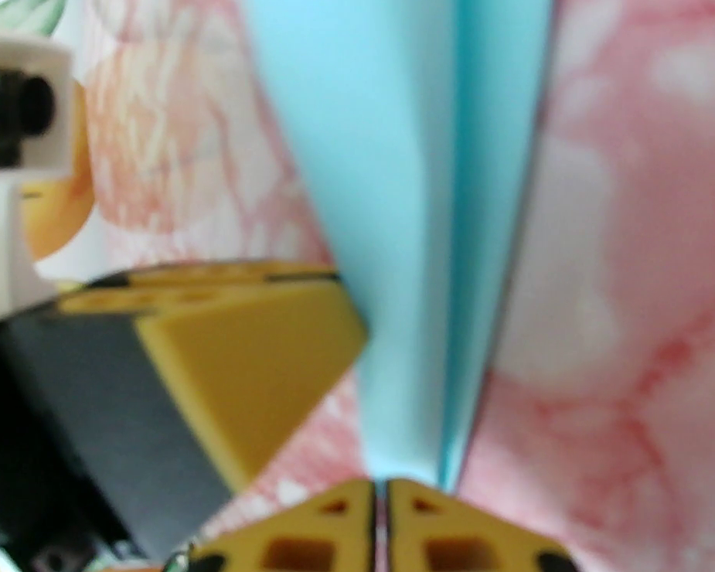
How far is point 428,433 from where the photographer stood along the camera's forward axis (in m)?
0.105

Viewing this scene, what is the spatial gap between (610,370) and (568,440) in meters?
0.017

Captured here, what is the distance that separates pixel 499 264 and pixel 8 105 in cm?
12.3

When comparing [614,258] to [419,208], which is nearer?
[614,258]

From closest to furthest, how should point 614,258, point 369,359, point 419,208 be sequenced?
point 614,258 < point 419,208 < point 369,359

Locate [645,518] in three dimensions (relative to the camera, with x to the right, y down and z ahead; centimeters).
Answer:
(4.8, 4.1, 7.0)

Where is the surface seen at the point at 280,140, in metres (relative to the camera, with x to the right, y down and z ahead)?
(-0.022, -0.040, 0.139)

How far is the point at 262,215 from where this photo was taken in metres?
0.160

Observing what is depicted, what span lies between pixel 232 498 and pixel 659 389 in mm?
73

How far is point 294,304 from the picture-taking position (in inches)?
3.63

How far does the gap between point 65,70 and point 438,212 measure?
114mm

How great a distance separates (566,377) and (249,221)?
120mm

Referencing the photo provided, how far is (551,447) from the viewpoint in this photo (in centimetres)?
8.5

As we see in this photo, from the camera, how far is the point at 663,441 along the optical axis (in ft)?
0.215

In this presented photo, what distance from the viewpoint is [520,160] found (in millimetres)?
75

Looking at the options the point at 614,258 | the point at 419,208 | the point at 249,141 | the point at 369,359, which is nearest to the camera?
the point at 614,258

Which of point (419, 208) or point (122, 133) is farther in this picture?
point (122, 133)

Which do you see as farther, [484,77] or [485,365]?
[485,365]

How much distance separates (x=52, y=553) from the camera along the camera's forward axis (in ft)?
0.301

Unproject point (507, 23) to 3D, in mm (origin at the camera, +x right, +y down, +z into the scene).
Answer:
(22, -38, 66)

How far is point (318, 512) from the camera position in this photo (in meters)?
0.078

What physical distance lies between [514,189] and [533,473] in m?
0.054

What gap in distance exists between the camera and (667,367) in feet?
0.208
